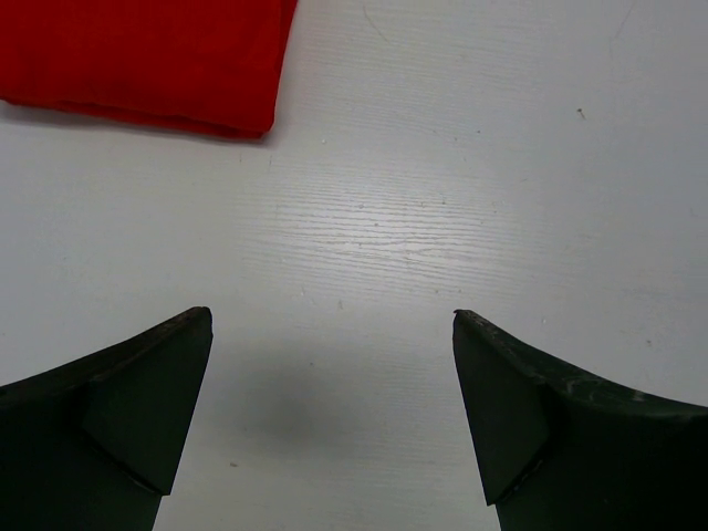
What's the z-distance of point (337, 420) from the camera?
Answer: 34.9 centimeters
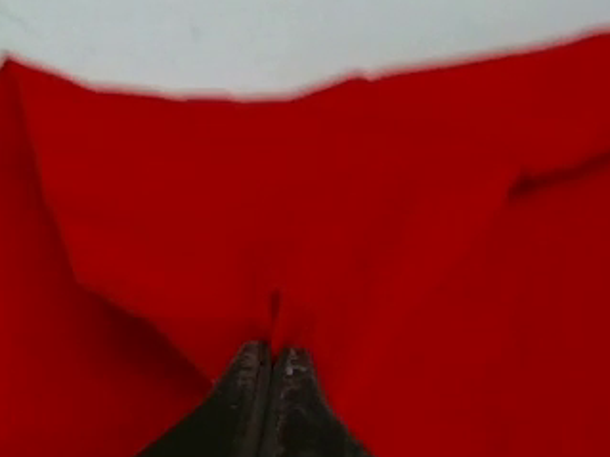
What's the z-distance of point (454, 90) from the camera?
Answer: 32.4 centimeters
